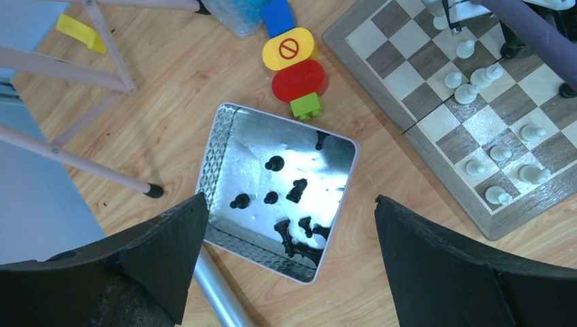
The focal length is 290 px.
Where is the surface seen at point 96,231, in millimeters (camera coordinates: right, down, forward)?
(-339, 113, 502)

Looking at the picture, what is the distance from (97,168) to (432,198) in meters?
0.39

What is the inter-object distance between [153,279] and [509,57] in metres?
0.34

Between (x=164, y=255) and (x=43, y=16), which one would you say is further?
(x=43, y=16)

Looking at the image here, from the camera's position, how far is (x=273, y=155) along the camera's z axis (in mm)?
380

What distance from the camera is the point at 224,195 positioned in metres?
0.40

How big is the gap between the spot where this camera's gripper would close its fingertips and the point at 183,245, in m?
0.06

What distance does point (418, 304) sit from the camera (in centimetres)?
9.9

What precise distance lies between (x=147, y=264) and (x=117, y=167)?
0.43 m

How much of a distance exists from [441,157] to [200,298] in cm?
37.2

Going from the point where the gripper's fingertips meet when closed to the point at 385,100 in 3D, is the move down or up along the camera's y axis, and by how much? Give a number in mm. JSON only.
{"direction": "up", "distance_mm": 88}

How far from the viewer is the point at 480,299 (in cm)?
6.7

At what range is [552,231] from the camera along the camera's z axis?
304 millimetres

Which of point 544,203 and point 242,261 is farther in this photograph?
point 242,261

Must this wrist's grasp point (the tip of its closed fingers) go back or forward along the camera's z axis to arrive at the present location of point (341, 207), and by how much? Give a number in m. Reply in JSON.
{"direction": "forward", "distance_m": 0.191}

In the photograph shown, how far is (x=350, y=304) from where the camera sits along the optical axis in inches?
14.45

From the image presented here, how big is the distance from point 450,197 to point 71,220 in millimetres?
568

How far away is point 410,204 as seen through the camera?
340 mm

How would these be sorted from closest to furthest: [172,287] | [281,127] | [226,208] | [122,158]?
[172,287] → [281,127] → [226,208] → [122,158]

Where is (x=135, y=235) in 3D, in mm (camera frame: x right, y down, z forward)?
(-49, 21, 90)

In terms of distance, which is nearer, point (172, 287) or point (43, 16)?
point (172, 287)

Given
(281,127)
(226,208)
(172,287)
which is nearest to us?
(172,287)

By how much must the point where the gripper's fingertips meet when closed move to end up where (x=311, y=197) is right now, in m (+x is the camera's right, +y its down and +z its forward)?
(0.023, 0.021, 0.220)

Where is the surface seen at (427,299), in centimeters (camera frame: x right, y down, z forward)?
(4.2, 4.2, 9.3)

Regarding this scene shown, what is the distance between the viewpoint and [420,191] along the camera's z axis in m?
0.34

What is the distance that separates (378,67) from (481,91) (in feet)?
0.34

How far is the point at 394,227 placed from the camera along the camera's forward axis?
0.12 metres
